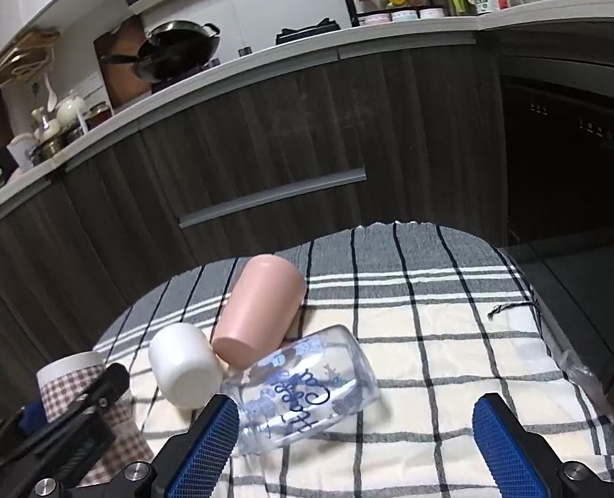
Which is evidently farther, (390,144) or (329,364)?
(390,144)

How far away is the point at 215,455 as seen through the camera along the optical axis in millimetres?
92

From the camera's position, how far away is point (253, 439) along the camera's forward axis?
0.725 feet

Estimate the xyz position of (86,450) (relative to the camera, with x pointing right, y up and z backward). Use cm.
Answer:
(-10.4, -8.4, -11.9)

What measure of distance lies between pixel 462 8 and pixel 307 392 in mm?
1102

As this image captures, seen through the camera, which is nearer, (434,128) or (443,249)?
(443,249)

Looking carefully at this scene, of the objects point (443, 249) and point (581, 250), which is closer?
point (443, 249)

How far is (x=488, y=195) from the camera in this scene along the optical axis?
0.95 m

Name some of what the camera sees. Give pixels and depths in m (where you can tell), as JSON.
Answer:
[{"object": "checked cream-and-grey cloth", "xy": [408, 485], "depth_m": 0.191}, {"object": "pale countertop", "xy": [408, 41], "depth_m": 0.777}, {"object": "clear printed glass jar", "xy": [304, 392]}]

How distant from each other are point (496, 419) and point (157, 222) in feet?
3.77

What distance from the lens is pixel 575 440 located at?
0.553 ft

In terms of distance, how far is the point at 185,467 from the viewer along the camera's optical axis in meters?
0.07

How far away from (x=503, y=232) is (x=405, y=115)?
48.4cm

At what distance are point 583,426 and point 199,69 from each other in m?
1.30

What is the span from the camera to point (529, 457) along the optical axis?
2.53 inches

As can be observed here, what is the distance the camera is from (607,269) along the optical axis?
46.4cm

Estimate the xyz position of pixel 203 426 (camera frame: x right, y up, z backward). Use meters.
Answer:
(-0.032, -0.051, -0.093)

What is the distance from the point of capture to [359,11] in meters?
1.16
